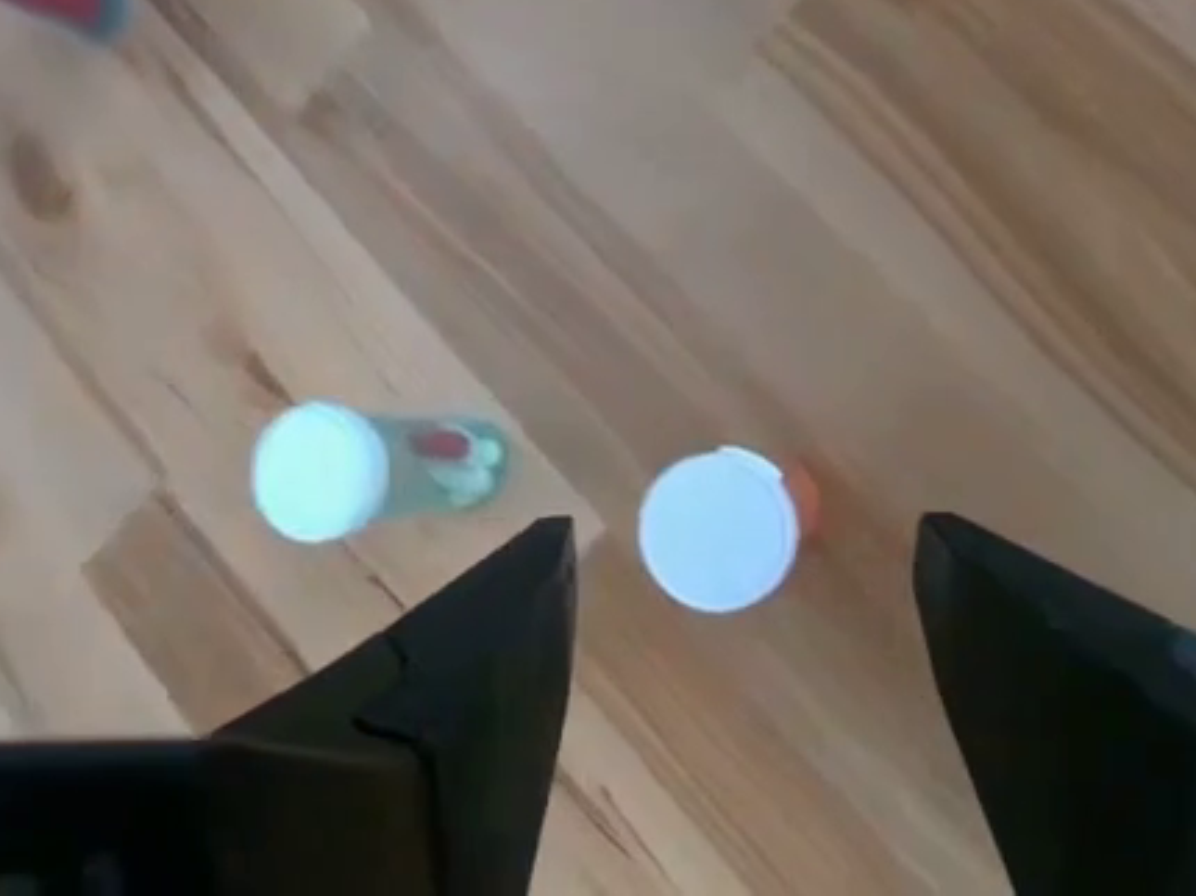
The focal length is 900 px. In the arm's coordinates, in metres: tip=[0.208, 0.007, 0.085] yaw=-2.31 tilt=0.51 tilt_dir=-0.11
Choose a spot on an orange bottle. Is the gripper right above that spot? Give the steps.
Orange bottle: pixel (727, 530)
Where the gripper would land: (861, 497)
Offset right in the picture ≈ -0.014 m
Offset up in the picture ≈ -0.001 m
Picture right, in the arm's axes = (cos(yaw), sin(yaw)) = (cos(-2.31), sin(-2.31)) = (-0.674, -0.739)
Picture up, in the arm's axes = (-sin(yaw), cos(yaw)) = (0.739, -0.674)
Move = offset right * picture right + offset up * picture up = -0.014 * (-0.674, -0.739) + (-0.001) * (0.739, -0.674) = (0.009, 0.011) m
Goal = tip + move = (0.208, 0.007) + (0.009, 0.011) = (0.217, 0.018) m
Distance to move = sqrt(0.009^2 + 0.011^2) = 0.014 m
Lined up (within 0.02 m)? 0.014 < 0.02, so yes
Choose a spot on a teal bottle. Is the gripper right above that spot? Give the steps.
Teal bottle: pixel (337, 471)
Where the gripper would land: (861, 497)
Offset right in the picture ≈ -0.090 m
Offset up in the picture ≈ 0.007 m
Picture right, in the arm's axes = (cos(yaw), sin(yaw)) = (cos(-2.31), sin(-2.31)) = (-0.674, -0.739)
Picture up, in the arm's axes = (-sin(yaw), cos(yaw)) = (0.739, -0.674)
Move = offset right * picture right + offset up * picture up = -0.090 * (-0.674, -0.739) + 0.007 * (0.739, -0.674) = (0.066, 0.062) m
Goal = tip + move = (0.208, 0.007) + (0.066, 0.062) = (0.274, 0.069) m
Distance to move = sqrt(0.066^2 + 0.062^2) = 0.091 m
Lined up (within 0.02 m)? 0.091 >= 0.02, so no
